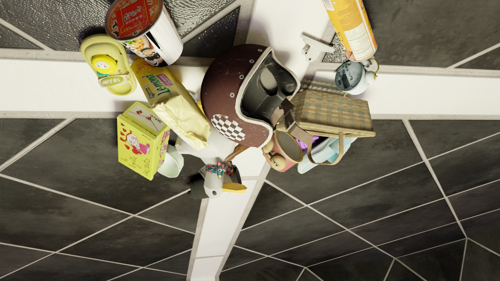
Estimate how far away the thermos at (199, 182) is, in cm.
132.1
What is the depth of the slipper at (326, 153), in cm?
120.7
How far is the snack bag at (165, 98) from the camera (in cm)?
80.1
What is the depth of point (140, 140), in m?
0.966
